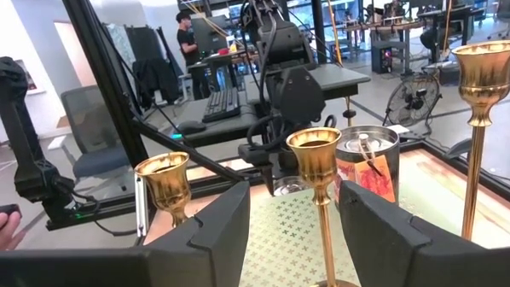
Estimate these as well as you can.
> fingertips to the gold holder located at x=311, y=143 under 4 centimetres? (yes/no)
No
